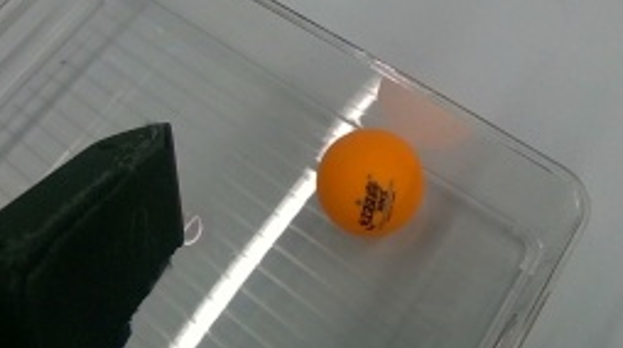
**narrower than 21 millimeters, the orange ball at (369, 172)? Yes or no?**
no

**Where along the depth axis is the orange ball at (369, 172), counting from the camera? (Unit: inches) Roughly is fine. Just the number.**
7

